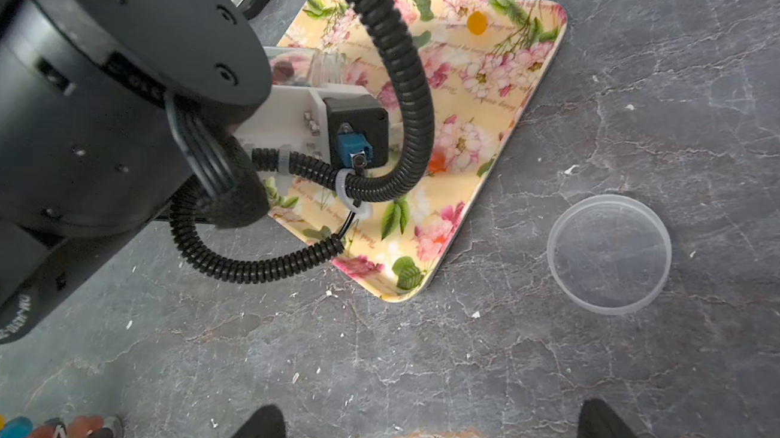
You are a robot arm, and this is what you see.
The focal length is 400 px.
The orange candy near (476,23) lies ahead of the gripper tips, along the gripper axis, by 10.8 inches.
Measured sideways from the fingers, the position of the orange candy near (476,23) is 1.4 inches to the right.
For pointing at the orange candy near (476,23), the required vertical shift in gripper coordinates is up.
